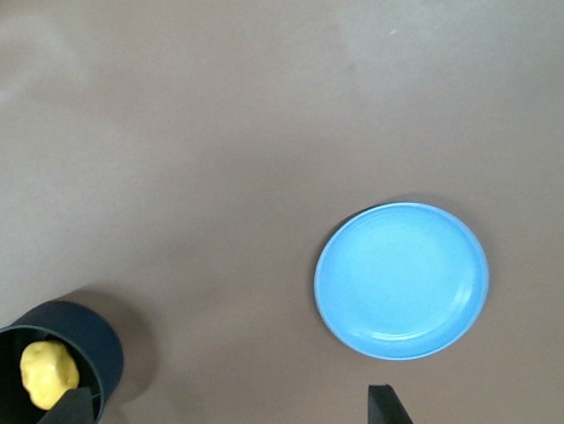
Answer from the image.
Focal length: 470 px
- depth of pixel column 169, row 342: 619mm
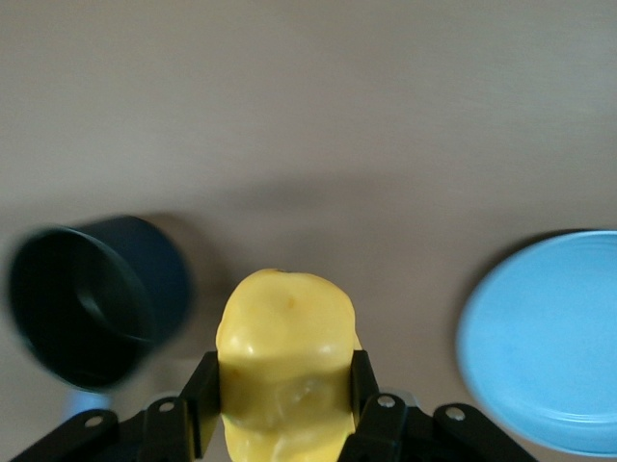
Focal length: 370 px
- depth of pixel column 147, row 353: 345mm
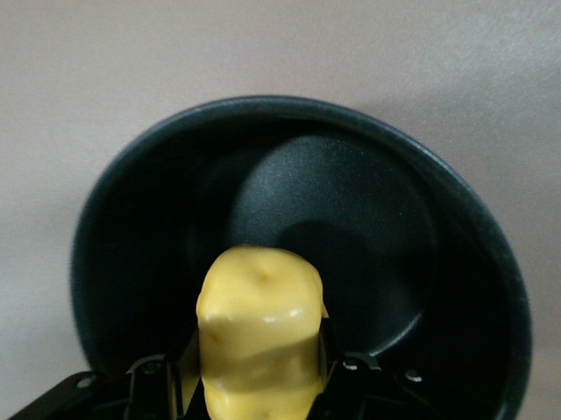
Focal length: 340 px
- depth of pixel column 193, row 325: 148mm
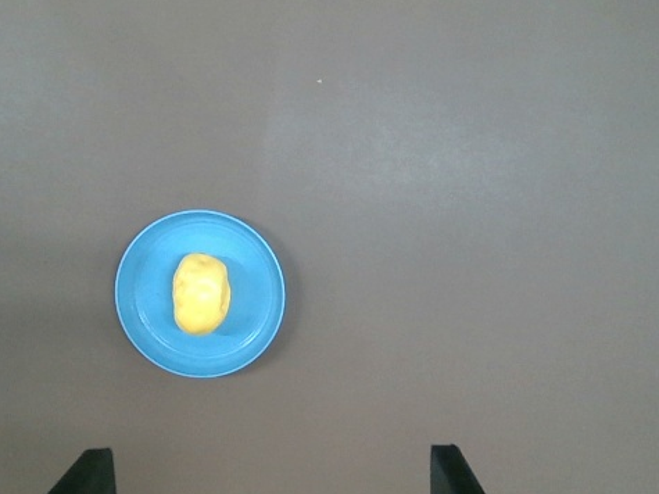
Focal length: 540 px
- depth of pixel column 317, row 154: 629mm
